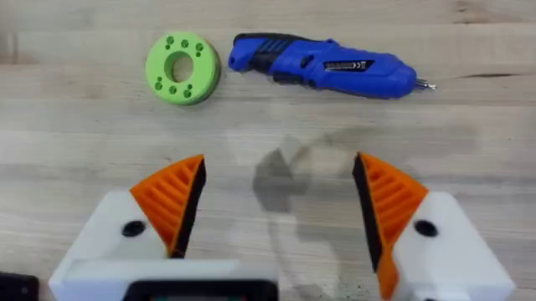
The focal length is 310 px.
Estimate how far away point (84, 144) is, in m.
0.404
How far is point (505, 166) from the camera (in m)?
0.331
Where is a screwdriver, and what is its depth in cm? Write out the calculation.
Position in the image: (321, 65)
Endpoints: (232, 49), (425, 79)
Apparent size = √((425 - 232)² + (79 - 49)²) = 195 px
Real size ≈ 21.9 cm
Depth = focal length · real size / apparent size = 310 · 21.9 / 195 = 34.8 cm
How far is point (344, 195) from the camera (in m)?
0.355
